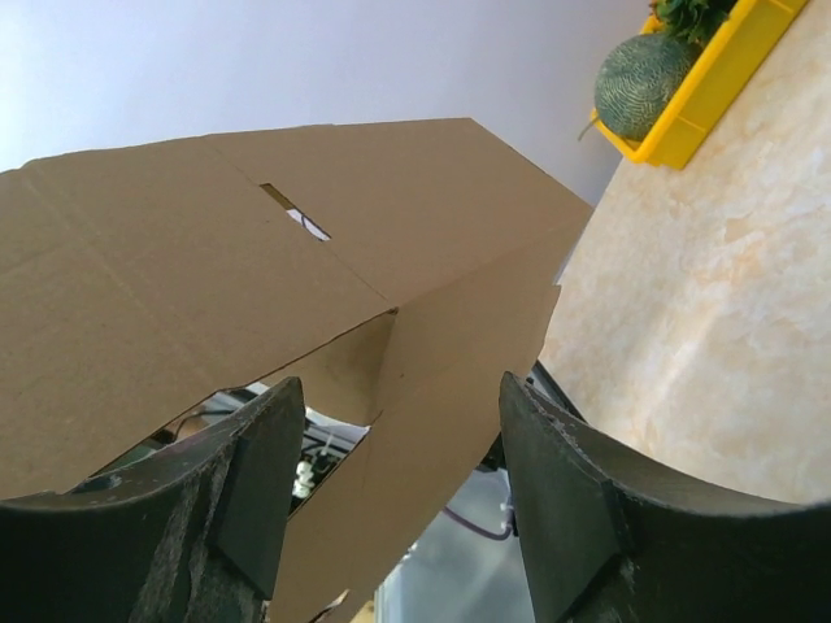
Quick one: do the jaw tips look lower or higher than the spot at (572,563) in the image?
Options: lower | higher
higher
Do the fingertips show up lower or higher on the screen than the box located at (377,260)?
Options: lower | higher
lower
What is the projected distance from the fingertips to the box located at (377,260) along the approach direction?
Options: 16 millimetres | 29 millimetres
29 millimetres
